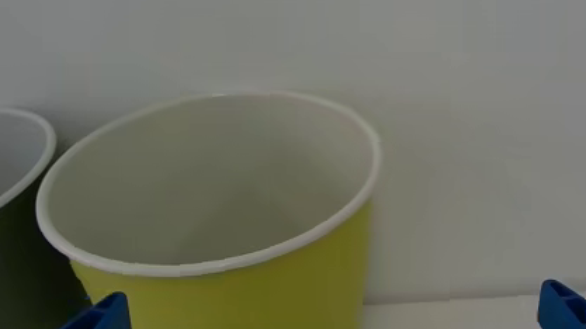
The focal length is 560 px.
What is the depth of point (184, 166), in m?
0.42
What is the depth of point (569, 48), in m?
0.42
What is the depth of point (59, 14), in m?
0.40
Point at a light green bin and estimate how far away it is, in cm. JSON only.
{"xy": [233, 297], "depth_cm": 27.4}
